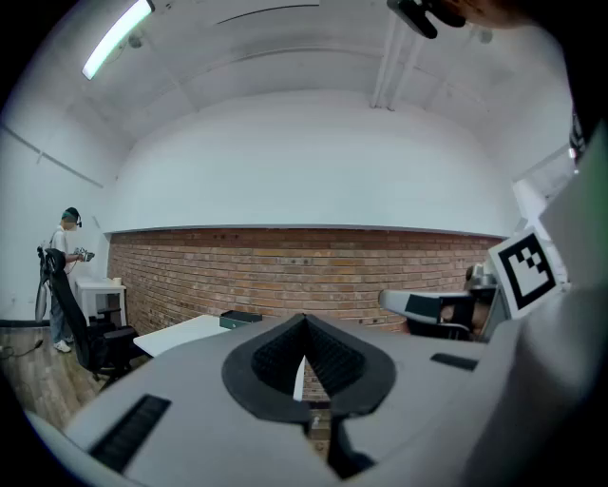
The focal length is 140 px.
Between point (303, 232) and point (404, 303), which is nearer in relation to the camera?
point (404, 303)

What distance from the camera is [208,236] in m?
1.07

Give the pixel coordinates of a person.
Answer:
[60, 241]

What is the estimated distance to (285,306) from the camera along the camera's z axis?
93.8 cm

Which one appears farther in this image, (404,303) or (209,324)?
(209,324)

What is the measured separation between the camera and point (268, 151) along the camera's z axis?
1.00 metres

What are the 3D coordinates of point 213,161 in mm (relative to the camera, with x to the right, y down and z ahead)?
(-787, -734, 1033)

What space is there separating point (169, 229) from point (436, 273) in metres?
2.45

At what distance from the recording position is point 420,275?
92.6 centimetres

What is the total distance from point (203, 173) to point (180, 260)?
790mm

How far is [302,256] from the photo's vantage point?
997 mm

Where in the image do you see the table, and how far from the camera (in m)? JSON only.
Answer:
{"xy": [185, 332], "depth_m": 0.624}

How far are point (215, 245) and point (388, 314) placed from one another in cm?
141.8

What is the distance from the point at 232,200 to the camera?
37.29 inches

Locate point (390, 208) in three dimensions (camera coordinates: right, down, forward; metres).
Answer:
(0.596, -0.246, 0.874)

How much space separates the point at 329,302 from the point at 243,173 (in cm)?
113.1

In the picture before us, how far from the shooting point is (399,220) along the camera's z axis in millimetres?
859

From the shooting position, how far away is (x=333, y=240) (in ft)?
3.30

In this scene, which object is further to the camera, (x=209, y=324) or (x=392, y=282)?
(x=392, y=282)
